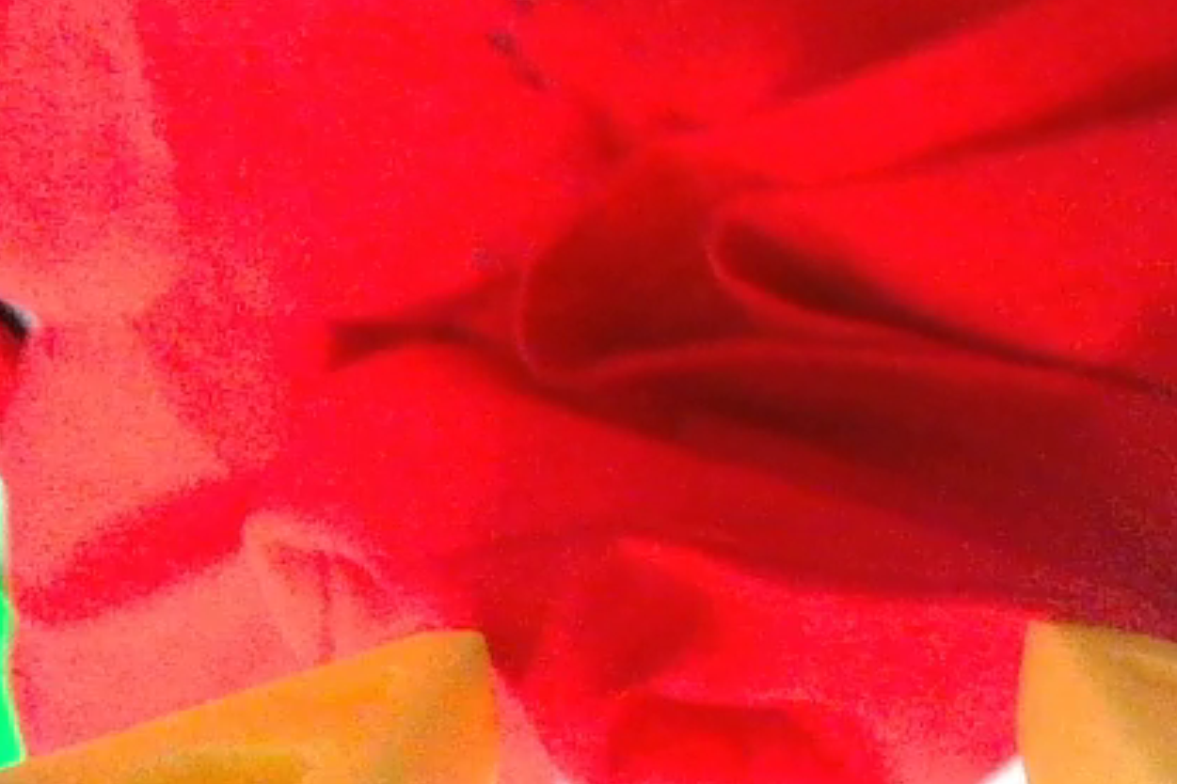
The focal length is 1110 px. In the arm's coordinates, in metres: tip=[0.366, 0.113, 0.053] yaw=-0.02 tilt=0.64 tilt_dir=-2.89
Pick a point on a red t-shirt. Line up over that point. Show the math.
Red t-shirt: at (690, 148)
Spot straight below the gripper: (774, 657)
Gap right in the picture ≈ -0.022 m
Gap up in the picture ≈ 0.035 m
Picture right, in the arm's axes = (cos(yaw), sin(yaw)) = (cos(-0.02), sin(-0.02)) = (1.000, -0.020)
Picture up, in the arm's axes = (-sin(yaw), cos(yaw)) = (0.020, 1.000)
Move = gap right × picture right + gap up × picture up = -0.022 × (1.000, -0.020) + 0.035 × (0.020, 1.000) = (-0.021, 0.035) m
Goal = tip + move = (0.366, 0.113) + (-0.021, 0.035) = (0.345, 0.148) m
Distance to move = √((-0.021)² + 0.035²) = 0.041 m
Already lined up (within 0.02 m)? 0.041 ≥ 0.02, so no
